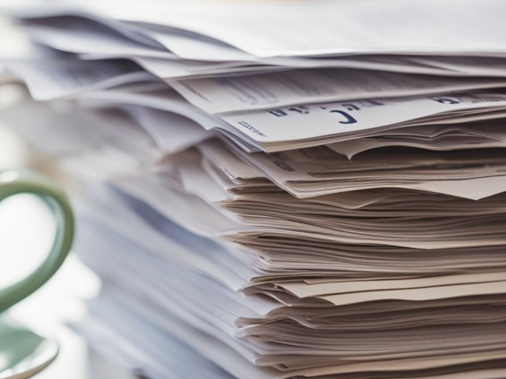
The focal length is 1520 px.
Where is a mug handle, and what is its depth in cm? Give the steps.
Location: (52, 259)
Opposite edges: (6, 309), (43, 175)
Size in the image = sqrt((43 - 6)^2 + (309 - 175)^2) = 139 px
Physical size: about 5.3 cm
Distance = focal length * physical size / size in the image = 1520 * 5.3 / 139 = 58.0 cm
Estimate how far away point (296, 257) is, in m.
0.500
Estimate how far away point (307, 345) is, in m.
0.508
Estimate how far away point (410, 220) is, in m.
0.520
